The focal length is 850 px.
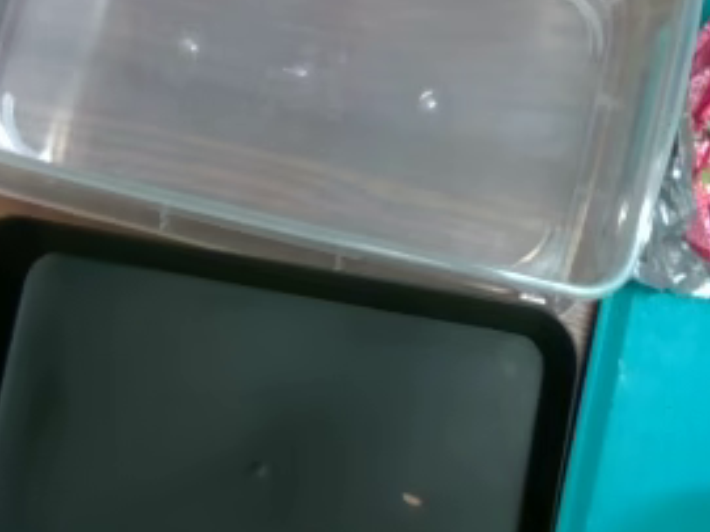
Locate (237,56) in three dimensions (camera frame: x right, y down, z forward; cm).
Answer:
(-5.4, -10.0, 43.4)

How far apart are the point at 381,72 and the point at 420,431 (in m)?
0.175

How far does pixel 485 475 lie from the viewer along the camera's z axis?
39.1 centimetres

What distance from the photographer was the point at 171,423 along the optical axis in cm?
41.0

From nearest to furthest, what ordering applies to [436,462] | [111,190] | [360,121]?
1. [111,190]
2. [436,462]
3. [360,121]

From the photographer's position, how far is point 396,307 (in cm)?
40.5

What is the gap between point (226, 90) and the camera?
432 millimetres

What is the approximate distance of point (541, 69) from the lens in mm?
419

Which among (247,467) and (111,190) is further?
(247,467)

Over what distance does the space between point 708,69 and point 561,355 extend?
147 mm

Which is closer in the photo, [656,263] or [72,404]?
[656,263]

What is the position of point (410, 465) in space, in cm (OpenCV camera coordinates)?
(2.6, 9.3, 39.6)

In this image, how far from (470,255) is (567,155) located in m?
0.069

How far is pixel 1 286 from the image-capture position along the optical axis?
41.6 centimetres

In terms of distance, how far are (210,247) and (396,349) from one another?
0.325ft

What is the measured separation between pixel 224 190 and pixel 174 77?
6.0 cm

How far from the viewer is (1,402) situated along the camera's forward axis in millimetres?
419

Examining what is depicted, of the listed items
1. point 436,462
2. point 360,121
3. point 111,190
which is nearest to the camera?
point 111,190

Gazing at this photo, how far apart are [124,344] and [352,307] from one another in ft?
0.351

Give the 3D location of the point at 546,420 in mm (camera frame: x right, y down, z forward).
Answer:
(90, 73, 390)

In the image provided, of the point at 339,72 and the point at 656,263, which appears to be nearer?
the point at 656,263

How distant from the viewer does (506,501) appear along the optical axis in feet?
1.273

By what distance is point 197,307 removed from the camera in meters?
0.417
